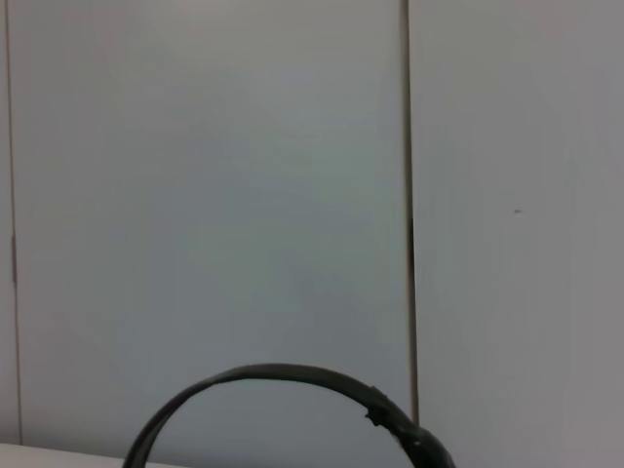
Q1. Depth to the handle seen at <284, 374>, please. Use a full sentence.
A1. The camera depth at the handle seen at <284, 374> is 19.5 in.

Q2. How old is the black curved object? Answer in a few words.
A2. Can't tell from the photo

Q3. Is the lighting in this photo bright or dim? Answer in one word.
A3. Dim

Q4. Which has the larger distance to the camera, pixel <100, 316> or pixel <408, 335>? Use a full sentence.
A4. Of pixel <100, 316> and pixel <408, 335>, the one sitting further away is pixel <100, 316>.

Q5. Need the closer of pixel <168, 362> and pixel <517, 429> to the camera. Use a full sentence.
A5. Comparing pixel <168, 362> with pixel <517, 429>, the nearer to the camera is pixel <517, 429>.

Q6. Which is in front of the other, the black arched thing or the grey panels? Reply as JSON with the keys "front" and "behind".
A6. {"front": "black arched thing", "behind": "grey panels"}

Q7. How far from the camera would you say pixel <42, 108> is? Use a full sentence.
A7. Pixel <42, 108> has a depth from the camera of 22.0 in.

